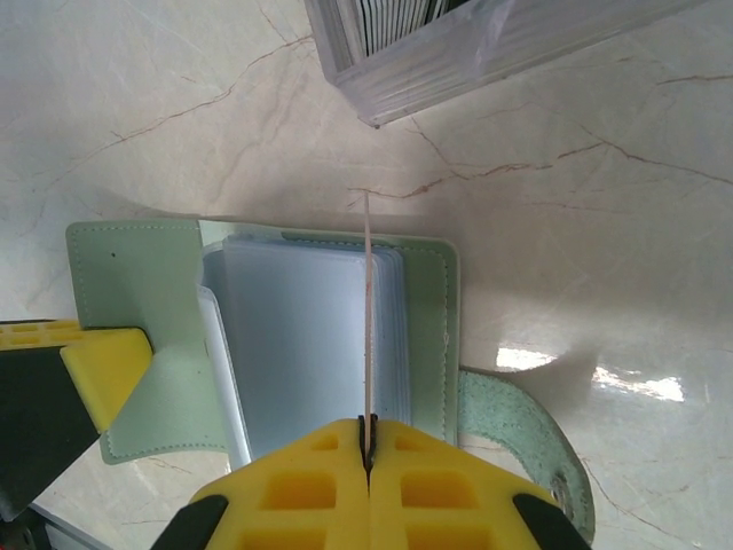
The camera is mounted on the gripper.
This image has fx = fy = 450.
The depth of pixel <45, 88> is 19.0 cm.
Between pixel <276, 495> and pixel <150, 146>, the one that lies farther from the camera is pixel <150, 146>.
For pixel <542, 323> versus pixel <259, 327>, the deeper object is pixel <259, 327>.
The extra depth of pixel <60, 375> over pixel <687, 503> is 3.4 cm.
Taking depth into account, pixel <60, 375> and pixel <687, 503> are 19.3 cm apart.
